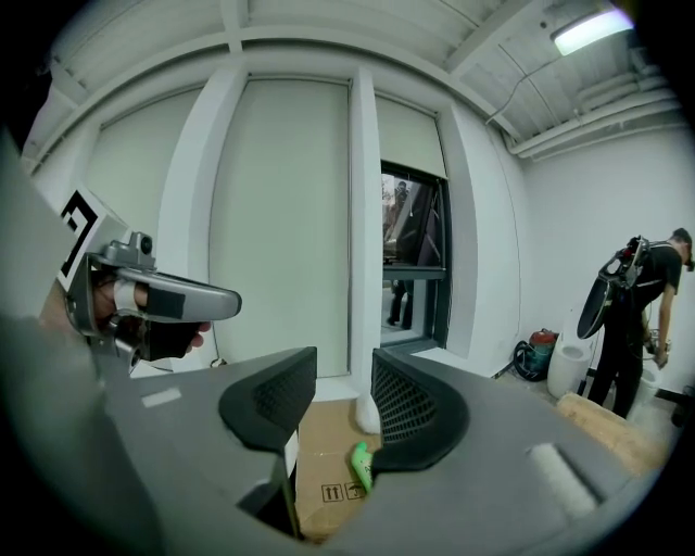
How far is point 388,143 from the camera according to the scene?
3.262 ft

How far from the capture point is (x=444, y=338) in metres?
1.24

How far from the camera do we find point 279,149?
2.663ft

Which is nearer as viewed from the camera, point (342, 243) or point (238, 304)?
point (238, 304)

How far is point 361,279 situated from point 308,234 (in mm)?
382

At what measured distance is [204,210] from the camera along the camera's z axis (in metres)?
0.69

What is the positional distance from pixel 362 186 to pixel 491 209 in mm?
1122

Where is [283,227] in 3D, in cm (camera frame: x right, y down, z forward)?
(-34.7, -25.3, 84.6)

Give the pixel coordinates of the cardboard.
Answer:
(327, 446)

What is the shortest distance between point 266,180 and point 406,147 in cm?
104.4

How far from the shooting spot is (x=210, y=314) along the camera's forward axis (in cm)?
11.5

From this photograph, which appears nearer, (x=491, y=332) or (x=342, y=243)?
(x=342, y=243)

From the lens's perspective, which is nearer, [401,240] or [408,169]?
[408,169]

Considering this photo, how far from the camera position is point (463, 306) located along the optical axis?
1094 millimetres

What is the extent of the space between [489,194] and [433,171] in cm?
50.7

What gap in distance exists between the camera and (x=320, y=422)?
1.685 ft

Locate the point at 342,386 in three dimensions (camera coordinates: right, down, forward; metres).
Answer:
(-0.029, 0.672, 0.867)

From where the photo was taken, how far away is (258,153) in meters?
0.79
